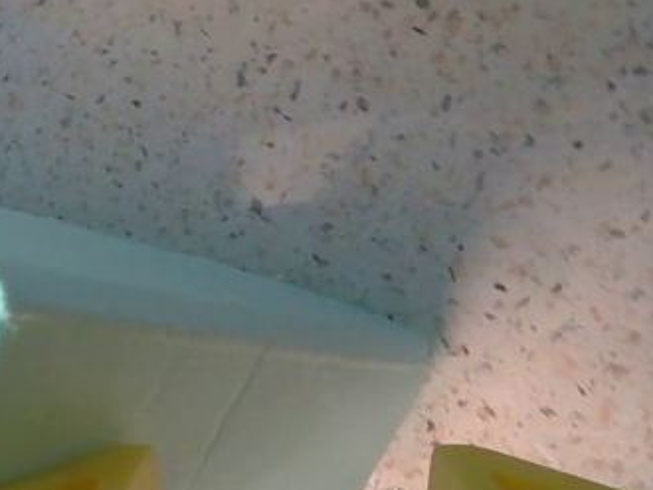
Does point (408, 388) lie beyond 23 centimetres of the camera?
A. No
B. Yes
A. No
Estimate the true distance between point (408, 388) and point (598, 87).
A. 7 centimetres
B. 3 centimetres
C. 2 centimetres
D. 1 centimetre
A. 7 centimetres
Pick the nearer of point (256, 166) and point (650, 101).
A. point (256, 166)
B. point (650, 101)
B. point (650, 101)
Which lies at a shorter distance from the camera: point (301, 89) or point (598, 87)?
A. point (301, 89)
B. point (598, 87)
B. point (598, 87)
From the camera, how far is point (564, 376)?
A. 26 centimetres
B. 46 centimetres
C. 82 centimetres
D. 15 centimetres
D. 15 centimetres
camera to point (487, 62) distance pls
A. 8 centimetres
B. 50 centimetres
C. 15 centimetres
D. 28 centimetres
C. 15 centimetres
